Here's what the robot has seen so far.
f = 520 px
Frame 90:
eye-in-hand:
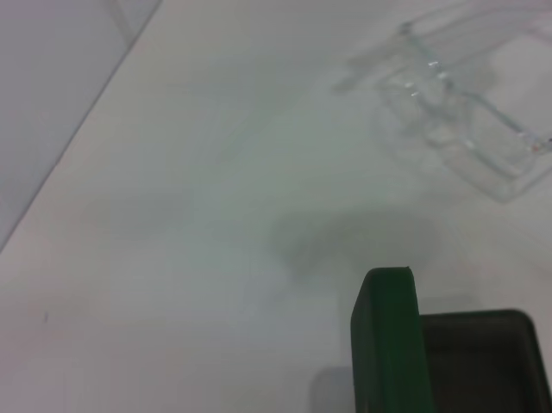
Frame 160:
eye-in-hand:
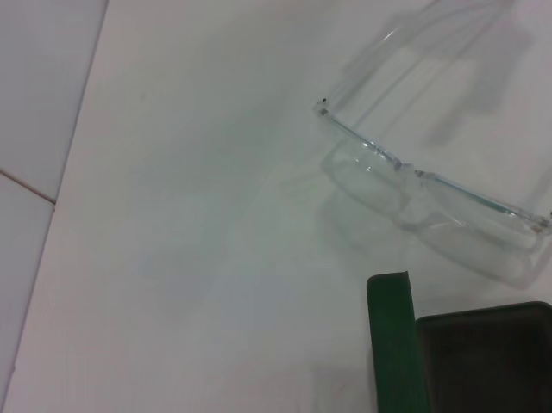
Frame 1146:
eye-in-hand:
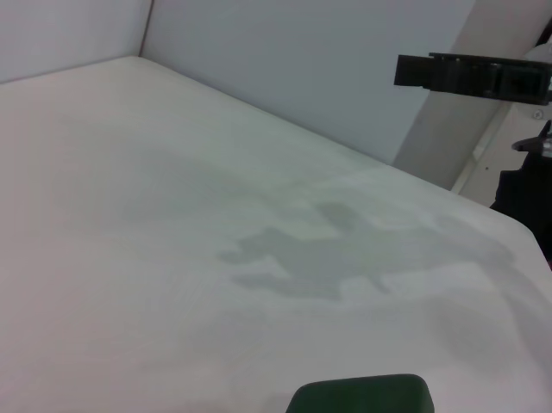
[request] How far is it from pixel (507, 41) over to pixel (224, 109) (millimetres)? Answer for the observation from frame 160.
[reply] 204
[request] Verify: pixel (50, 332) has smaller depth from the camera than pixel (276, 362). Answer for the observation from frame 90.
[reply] Nope
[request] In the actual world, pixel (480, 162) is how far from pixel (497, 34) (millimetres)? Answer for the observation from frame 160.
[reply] 91
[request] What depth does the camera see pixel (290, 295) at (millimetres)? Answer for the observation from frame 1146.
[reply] 378
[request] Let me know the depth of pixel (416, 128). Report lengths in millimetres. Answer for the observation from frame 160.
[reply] 322
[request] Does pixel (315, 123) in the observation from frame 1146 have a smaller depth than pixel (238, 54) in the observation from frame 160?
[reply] Nope
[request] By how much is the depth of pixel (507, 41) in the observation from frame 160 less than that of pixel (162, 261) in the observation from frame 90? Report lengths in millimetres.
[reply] 51
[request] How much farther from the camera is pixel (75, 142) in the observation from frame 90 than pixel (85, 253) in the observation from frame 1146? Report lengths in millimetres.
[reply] 126
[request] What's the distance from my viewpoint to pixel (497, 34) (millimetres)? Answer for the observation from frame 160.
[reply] 325
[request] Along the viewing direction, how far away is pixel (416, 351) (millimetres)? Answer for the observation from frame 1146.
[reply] 374
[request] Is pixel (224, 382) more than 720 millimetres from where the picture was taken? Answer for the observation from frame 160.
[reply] Nope
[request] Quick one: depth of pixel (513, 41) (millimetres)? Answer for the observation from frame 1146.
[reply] 1492
